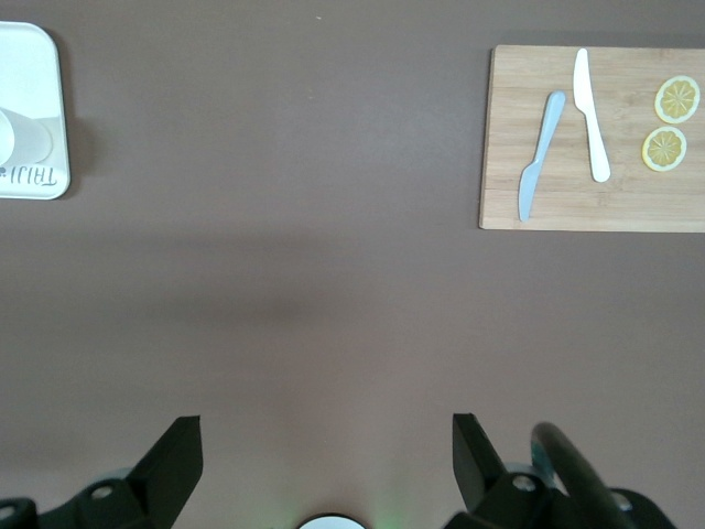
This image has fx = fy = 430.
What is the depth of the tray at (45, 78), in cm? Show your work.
Physical size: about 22.0 cm
Opposite edges: (35, 25), (35, 198)
Size in pixels = 198 - 25 = 173 px
Distance = focal length * physical size / size in pixels = 430 * 22.0 / 173 = 54.7 cm
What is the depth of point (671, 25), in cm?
55.7
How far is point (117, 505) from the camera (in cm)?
9.8
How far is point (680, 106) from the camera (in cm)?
57.0
